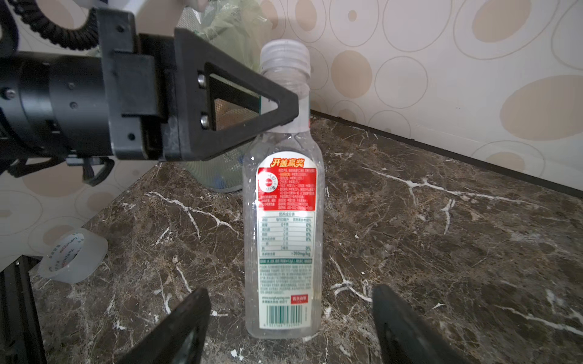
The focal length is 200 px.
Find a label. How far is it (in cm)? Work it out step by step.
Location: (286, 171)
Edge pixels: (286, 151), (286, 328)
Size in the image = 328 − 151 = 177 px
True size ≈ 11.9 cm
Depth = focal length × true size / size in the image = 200 × 11.9 / 177 = 13.4 cm
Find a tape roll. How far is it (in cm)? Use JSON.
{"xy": [73, 259], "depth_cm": 39.7}
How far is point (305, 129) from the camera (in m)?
0.15
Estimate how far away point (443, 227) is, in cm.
33.9
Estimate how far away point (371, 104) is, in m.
0.50
